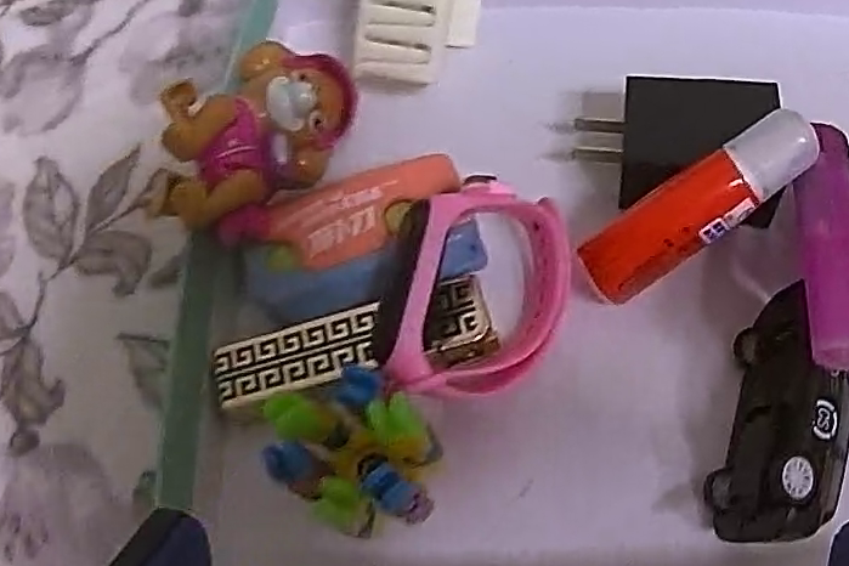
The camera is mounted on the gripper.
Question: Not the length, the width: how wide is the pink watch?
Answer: 4.9 centimetres

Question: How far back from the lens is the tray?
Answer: 19.8 centimetres

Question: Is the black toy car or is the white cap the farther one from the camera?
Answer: the white cap

